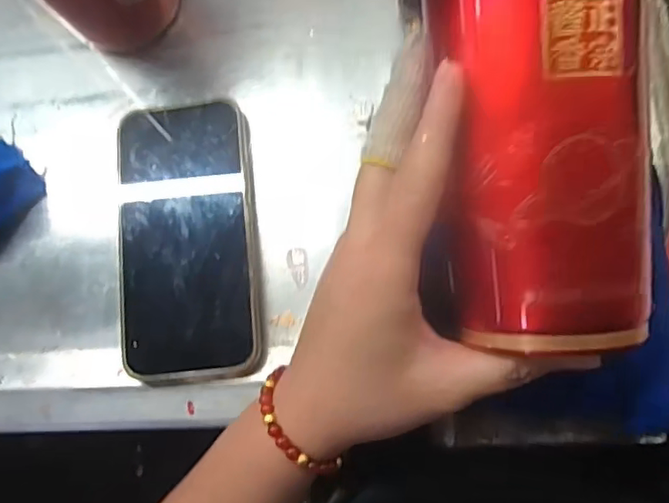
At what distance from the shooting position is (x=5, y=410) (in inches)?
13.34

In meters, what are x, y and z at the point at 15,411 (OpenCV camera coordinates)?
(-0.184, 0.092, 0.340)

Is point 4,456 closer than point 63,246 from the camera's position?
No

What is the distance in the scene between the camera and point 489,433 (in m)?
0.288

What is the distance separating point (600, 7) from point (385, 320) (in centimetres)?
13.4

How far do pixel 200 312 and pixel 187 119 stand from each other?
115mm

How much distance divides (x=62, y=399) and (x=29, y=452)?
1006 millimetres

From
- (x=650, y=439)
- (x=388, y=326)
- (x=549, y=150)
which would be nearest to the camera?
(x=549, y=150)

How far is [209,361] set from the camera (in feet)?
1.045

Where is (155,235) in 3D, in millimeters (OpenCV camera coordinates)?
(-103, -9, 338)

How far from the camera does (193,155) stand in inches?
13.61

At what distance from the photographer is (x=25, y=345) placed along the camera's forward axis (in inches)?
13.67

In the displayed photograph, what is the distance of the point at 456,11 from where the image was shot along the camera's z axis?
0.761ft

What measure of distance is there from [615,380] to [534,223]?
110 millimetres

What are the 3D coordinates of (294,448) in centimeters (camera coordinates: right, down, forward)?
(-1.7, 8.6, 25.7)

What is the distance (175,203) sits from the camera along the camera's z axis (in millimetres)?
341

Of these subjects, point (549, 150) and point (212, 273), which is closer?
point (549, 150)

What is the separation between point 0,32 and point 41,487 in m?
1.079

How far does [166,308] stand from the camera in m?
0.328

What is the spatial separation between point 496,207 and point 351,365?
0.084 meters

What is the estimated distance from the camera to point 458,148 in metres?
0.232

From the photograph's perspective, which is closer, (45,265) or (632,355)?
(632,355)

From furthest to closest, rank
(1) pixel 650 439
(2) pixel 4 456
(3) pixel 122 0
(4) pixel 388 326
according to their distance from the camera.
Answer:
(2) pixel 4 456 > (3) pixel 122 0 > (1) pixel 650 439 > (4) pixel 388 326
